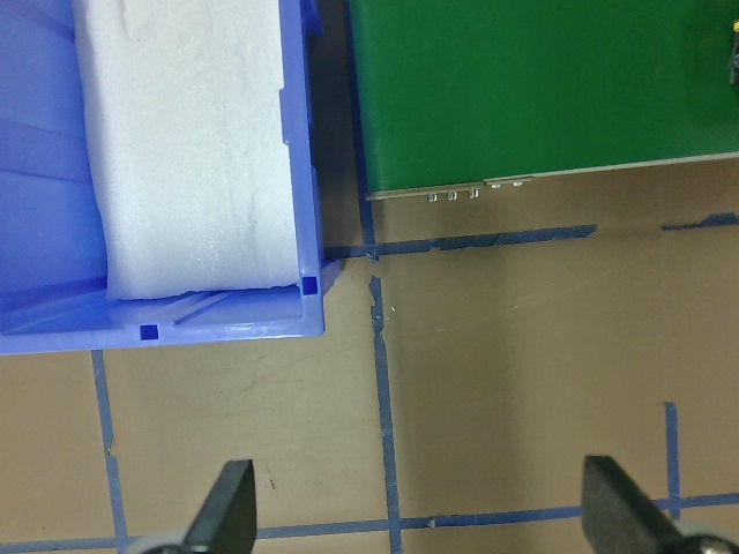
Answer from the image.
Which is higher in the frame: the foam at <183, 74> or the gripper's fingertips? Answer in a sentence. The foam at <183, 74> is higher in the frame.
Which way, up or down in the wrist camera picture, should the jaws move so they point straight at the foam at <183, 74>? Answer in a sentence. In the camera picture, the vertical way to aim at the foam at <183, 74> is up.
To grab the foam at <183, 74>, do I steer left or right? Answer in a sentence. With the gripper as reference, the foam at <183, 74> sits to the left.
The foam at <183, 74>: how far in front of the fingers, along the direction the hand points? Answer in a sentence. For the fingertips to be even with the foam at <183, 74>, the arm must advance 26 cm.
